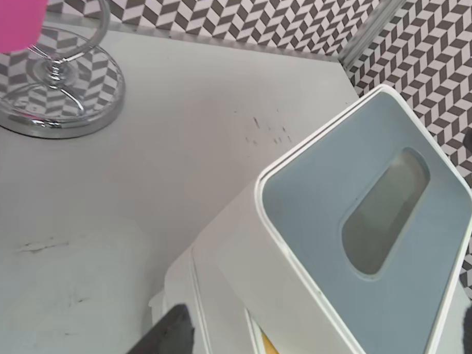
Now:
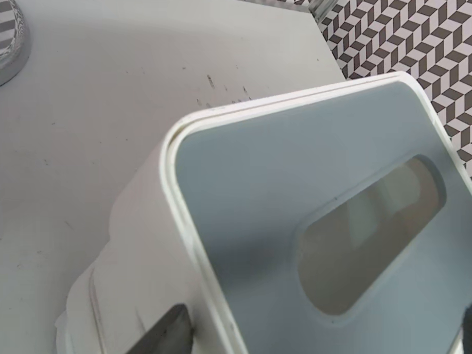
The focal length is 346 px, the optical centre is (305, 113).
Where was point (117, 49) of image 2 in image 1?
[184, 97]
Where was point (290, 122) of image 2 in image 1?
[330, 141]
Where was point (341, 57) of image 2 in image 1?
hidden
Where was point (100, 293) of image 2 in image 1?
[200, 261]
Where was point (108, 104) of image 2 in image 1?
[178, 141]
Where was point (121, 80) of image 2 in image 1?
[186, 122]
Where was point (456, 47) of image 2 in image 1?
out of view
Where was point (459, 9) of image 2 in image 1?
out of view
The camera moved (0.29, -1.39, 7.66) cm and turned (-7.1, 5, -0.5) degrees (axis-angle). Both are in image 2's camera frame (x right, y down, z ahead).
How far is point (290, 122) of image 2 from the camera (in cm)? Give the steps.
Same point in image 1: (330, 141)
Lens distortion: small
Corrected for the turn = (330, 141) rotated by (7.1, -5, 0.5) degrees = (300, 98)
Disparity in y = 98 - 122 = -24 px
Pixels from centre = 98 - 113 = -15 px
Depth = (focal length * move down - pixels from centre * move ahead) / disparity = (346 * (-1.39) - (-15) * 7.66) / (-24) = (-480.94 - (-114.9)) / (-24) = -366.04 / (-24) = 15.3 cm
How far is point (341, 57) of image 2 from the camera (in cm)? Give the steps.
Same point in image 1: hidden, so can't triangulate
Depth by eye ~ 78.2 cm
